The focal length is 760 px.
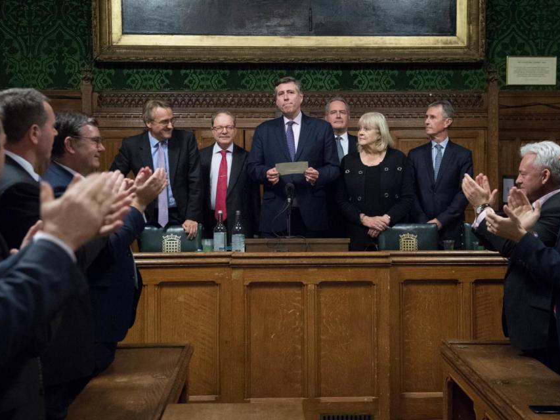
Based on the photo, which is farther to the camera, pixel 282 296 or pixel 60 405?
pixel 282 296

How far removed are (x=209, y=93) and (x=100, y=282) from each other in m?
4.71

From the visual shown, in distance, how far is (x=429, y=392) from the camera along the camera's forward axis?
4.43m

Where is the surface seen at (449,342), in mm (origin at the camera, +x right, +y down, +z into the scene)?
(787, 614, 3507)

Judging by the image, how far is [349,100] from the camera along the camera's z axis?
7359 millimetres

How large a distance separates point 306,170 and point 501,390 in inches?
105

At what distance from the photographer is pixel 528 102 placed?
7576mm

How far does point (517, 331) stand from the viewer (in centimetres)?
322

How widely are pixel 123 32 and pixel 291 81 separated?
2.59 m

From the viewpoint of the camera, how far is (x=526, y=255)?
2758mm

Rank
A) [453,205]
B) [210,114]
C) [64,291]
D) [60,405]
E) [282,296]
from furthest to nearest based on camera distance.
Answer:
[210,114] > [453,205] > [282,296] > [60,405] > [64,291]

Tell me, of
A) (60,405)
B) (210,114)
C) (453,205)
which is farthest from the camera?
(210,114)

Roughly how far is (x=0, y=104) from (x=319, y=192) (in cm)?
333

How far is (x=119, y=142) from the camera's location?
7205 millimetres

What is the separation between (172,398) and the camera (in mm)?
2822

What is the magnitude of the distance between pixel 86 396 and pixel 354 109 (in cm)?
508

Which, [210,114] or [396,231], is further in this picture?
[210,114]

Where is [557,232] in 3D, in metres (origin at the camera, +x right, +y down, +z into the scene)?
(1.25, 0.10, 3.38)

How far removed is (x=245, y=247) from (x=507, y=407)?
250cm

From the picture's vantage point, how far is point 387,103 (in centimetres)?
739

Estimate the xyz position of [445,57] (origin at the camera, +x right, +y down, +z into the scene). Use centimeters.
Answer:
(163, -151, 746)

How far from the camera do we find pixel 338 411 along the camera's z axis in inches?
168

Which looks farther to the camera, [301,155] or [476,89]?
[476,89]
